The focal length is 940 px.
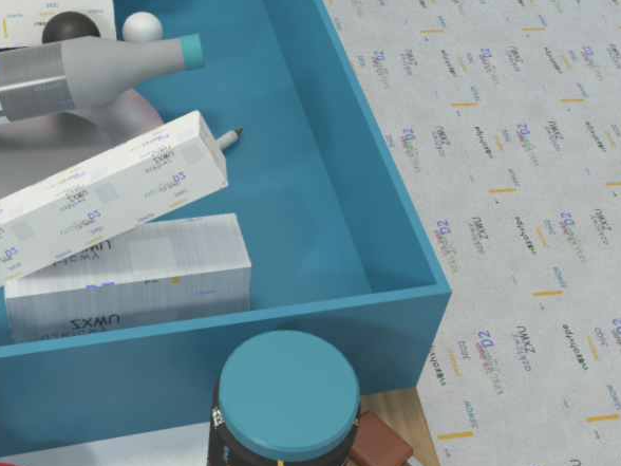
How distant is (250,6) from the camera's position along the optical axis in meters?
1.023

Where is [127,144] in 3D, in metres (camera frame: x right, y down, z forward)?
(-0.121, -0.059, 0.623)

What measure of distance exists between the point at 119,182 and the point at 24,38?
0.348 m

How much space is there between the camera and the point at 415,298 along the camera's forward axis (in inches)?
25.06

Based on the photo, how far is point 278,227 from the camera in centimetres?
81.8

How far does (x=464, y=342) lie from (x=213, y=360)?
107.3 centimetres

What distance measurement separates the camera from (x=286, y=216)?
2.716ft

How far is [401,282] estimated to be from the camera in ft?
2.339

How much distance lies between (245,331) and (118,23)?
1.589 ft

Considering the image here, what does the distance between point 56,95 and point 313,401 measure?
393mm

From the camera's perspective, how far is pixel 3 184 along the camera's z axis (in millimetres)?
807

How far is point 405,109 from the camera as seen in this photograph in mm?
2035

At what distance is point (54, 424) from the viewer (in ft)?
2.095

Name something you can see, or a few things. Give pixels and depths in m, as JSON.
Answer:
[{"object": "ball", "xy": [142, 29], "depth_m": 0.920}, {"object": "jar", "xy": [280, 433], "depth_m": 0.529}, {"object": "bottle", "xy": [49, 78], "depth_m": 0.789}]

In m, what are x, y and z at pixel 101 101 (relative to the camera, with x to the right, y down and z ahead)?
(-0.180, -0.113, 0.814)
